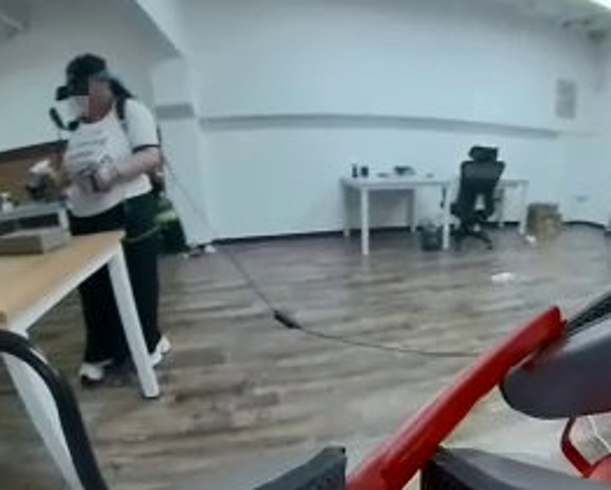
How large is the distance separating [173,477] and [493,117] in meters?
5.033

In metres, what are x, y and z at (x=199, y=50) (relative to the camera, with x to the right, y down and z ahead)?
(-1.241, -2.180, 3.795)

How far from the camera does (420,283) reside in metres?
2.759

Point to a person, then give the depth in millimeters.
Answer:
(101,180), 1472 millimeters

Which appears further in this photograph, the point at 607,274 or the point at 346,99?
the point at 346,99

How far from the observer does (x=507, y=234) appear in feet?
13.770

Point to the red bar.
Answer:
[469,386]

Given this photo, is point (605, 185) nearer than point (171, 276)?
No

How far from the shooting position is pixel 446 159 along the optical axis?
172.70 inches

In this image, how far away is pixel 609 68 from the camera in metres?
3.858

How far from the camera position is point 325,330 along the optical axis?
2.105 m

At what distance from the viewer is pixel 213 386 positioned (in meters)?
1.630

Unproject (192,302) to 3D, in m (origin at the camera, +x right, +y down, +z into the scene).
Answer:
(-0.874, 0.427, 2.705)

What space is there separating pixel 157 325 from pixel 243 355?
50.1 cm

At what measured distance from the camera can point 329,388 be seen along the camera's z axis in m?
1.546

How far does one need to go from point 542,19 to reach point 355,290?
474.4cm

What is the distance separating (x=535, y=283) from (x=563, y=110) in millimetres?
3490

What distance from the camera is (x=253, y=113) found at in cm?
404.7

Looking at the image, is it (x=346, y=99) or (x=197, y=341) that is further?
(x=346, y=99)
